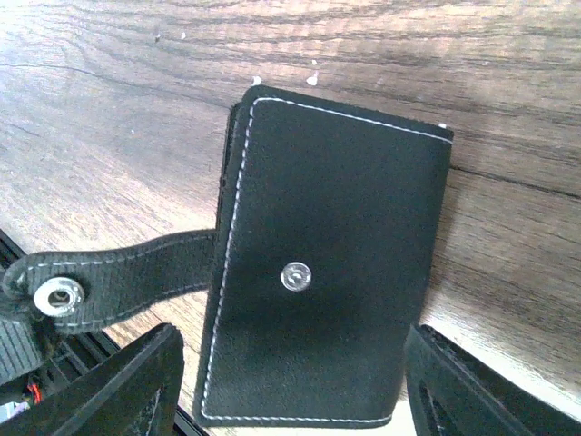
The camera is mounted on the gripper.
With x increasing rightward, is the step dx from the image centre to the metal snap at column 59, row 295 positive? No
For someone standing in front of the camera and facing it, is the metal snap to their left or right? Right
